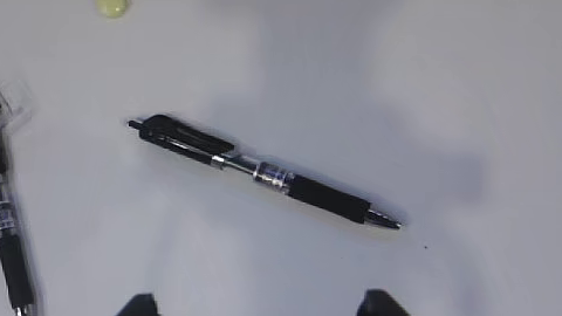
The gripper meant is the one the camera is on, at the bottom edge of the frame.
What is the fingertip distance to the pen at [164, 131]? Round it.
0.19 metres
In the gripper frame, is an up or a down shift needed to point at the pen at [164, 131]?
down
